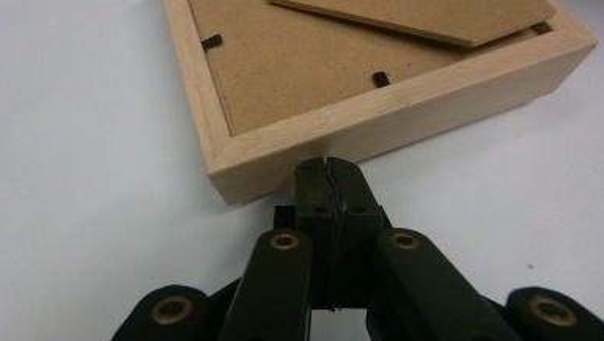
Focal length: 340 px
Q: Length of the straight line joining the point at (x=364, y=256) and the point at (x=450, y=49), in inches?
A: 3.0 inches
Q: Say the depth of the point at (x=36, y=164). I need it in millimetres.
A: 132 millimetres
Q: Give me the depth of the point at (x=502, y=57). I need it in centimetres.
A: 11.0 centimetres
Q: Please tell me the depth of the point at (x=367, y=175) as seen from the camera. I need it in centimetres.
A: 12.2 centimetres
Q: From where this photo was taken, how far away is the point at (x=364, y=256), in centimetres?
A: 7.5 centimetres
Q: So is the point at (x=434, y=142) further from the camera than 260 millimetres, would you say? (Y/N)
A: N
